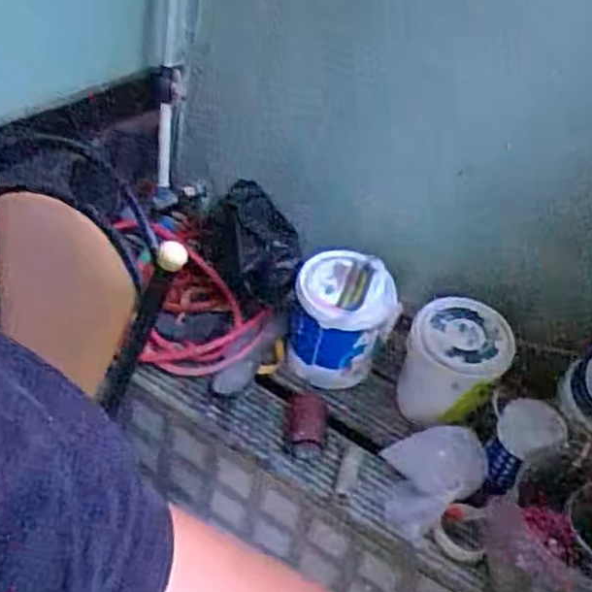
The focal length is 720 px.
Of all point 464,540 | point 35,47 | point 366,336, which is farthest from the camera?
point 35,47

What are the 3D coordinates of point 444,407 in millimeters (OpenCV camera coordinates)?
(254, 191, 1232)

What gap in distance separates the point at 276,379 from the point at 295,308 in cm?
13.3

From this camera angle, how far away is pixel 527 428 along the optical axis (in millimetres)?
1163

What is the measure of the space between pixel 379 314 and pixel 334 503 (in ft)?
1.041

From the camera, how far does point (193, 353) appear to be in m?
1.313

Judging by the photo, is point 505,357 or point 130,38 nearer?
point 505,357

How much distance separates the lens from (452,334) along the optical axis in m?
1.215

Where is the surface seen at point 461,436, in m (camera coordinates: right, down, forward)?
(0.279, 0.236, 1.207)

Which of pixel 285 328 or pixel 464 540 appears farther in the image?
pixel 285 328

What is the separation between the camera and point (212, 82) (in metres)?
1.324

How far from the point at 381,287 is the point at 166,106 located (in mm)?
555

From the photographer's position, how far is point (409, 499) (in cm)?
116.0

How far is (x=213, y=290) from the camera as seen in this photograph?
4.456ft

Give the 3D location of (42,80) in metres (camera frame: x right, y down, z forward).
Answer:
(-0.515, -0.439, 1.482)

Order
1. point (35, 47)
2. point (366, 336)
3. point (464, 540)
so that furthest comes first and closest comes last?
point (35, 47), point (366, 336), point (464, 540)

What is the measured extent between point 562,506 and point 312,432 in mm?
418

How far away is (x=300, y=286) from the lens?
48.90 inches

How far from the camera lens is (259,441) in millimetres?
1235

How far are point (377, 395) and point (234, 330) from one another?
0.946 ft

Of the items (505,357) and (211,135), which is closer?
(505,357)

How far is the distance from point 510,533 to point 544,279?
0.421 m

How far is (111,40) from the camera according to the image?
53.19 inches
